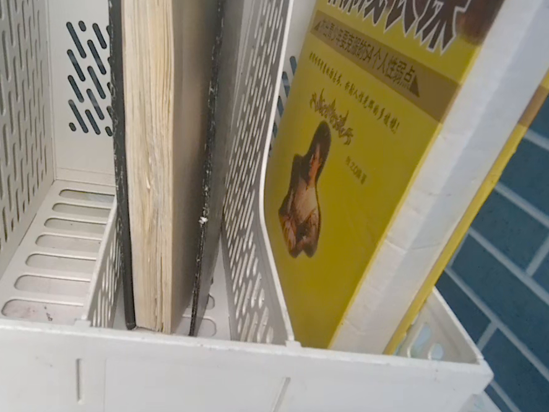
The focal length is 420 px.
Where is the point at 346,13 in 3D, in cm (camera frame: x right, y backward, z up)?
(3.9, -26.8, 10.5)

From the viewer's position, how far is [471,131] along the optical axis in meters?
0.17

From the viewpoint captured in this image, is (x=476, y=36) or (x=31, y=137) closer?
(x=476, y=36)

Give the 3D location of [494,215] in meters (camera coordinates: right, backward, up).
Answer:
(0.180, -0.404, -0.010)

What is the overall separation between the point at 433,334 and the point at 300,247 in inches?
3.22

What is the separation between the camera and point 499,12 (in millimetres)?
153

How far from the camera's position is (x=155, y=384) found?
0.532 ft

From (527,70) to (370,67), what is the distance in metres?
0.08

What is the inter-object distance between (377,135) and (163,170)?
0.10 metres

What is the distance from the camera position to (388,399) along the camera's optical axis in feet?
0.62

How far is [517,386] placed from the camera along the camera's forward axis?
0.37m

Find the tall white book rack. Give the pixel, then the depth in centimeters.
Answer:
(79, 383), 15.7 centimeters

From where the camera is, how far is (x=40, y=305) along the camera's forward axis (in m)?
0.25

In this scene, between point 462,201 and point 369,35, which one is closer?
point 462,201

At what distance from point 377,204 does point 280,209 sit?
0.373 ft

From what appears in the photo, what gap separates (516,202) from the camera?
1.272 ft

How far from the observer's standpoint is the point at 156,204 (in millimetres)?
207

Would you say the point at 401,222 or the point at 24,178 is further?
the point at 24,178
